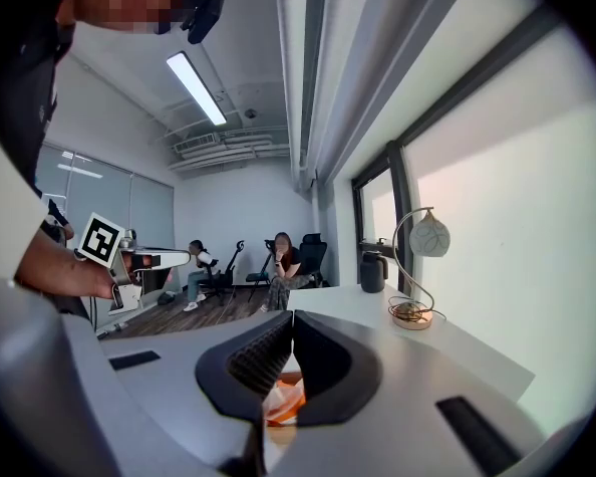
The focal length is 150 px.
Operator: The surface at x=399, y=266 or the surface at x=316, y=101, which one's closer?
Robot: From the camera's viewpoint, the closer of the surface at x=316, y=101 and the surface at x=399, y=266 is the surface at x=399, y=266.
Operator: The surface at x=206, y=321 or the surface at x=286, y=206, which one's closer?
Robot: From the camera's viewpoint, the closer of the surface at x=286, y=206 and the surface at x=206, y=321 is the surface at x=206, y=321.
Operator: The surface at x=201, y=171 or the surface at x=404, y=173, which one's closer?
Robot: From the camera's viewpoint, the closer of the surface at x=404, y=173 and the surface at x=201, y=171 is the surface at x=404, y=173.
Operator: The surface at x=404, y=173 and the surface at x=399, y=266: distance?
Robot: The direct distance between the surface at x=404, y=173 and the surface at x=399, y=266 works out to 0.87 m.
